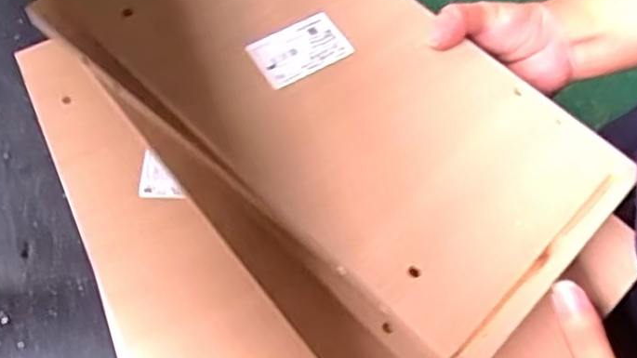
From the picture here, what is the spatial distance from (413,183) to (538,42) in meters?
0.153

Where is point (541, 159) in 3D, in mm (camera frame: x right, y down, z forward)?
(139, -12, 392)

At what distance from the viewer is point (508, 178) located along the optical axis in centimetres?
38.7

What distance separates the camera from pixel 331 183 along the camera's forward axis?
38.7cm

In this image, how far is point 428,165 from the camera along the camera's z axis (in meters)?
0.391

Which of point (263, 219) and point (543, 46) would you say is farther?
point (543, 46)

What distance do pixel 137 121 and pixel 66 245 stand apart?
0.131 meters

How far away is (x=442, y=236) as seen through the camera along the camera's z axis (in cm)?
37.0

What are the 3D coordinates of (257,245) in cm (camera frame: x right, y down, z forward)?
(-3.7, 4.1, 40.5)

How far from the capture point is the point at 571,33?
443mm

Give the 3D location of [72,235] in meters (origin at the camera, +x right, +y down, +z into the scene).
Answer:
(-0.187, 0.043, 0.521)

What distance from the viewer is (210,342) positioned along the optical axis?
1.482 ft

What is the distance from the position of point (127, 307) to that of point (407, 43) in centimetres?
26.3

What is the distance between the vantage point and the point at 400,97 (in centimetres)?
41.1

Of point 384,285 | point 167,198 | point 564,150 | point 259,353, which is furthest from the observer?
point 167,198

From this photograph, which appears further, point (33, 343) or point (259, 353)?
point (33, 343)

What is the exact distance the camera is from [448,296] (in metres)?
0.352

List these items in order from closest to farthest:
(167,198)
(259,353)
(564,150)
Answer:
(564,150)
(259,353)
(167,198)

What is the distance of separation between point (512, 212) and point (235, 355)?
20.8cm

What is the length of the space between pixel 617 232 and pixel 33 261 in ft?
1.379

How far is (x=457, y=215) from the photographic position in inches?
14.82

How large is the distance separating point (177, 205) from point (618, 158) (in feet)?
1.005

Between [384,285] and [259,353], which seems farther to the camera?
[259,353]
